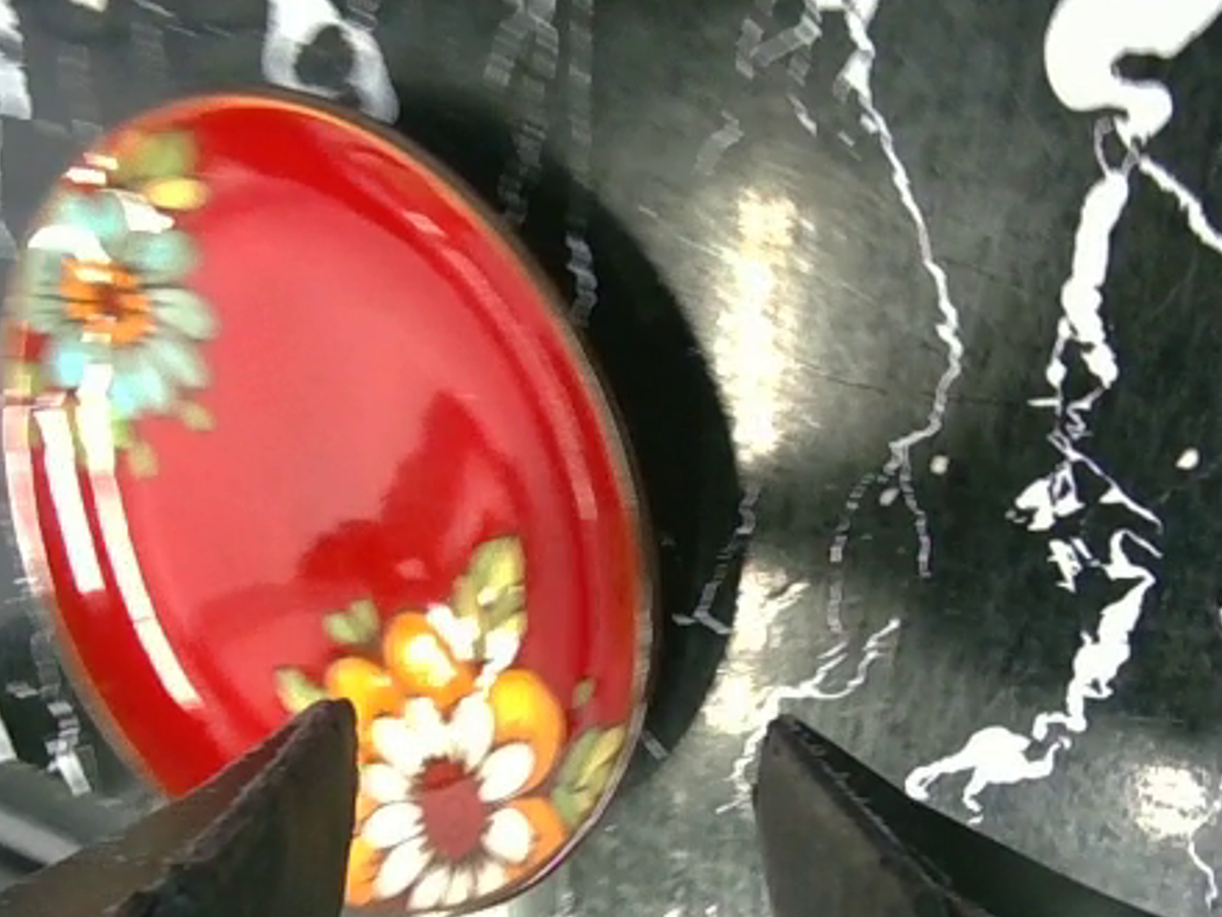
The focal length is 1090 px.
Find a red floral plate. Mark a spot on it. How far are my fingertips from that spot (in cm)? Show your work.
Where the fingertips would meet: pixel (548, 740), depth: about 14.9 cm
Red floral plate: pixel (317, 459), depth: about 21.0 cm
Forward = object depth - fingertip depth = 21.0 - 14.9 = 6.1 cm
Right of the fingertips: about -4.5 cm
Down from the fingertips: about -4.6 cm
Straight-line distance = sqrt(forward^2 + right^2 + down^2) = sqrt(6.1^2 + (-4.5)^2 + (-4.6)^2) = 8.9 cm
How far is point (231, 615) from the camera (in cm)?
23.6
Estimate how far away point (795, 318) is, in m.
0.162
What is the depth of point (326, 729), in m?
0.135
